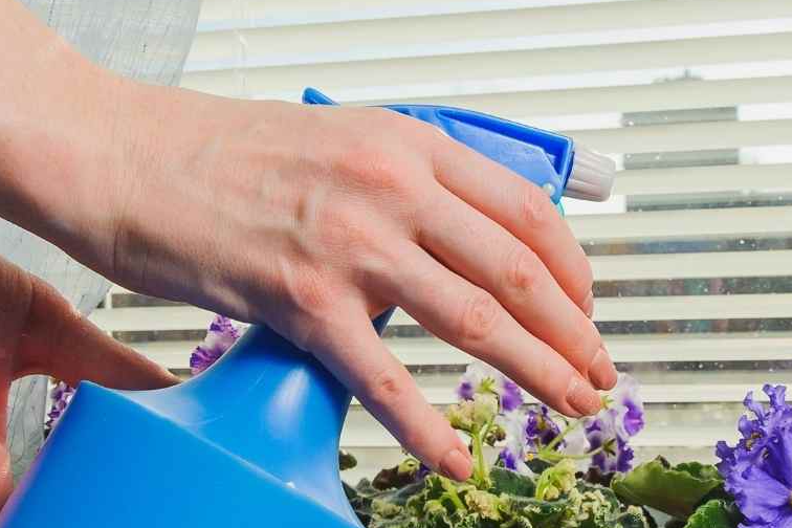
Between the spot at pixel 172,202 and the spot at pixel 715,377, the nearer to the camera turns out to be the spot at pixel 172,202.
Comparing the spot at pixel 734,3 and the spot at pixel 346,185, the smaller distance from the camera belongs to the spot at pixel 346,185.
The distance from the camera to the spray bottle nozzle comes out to 0.446m.
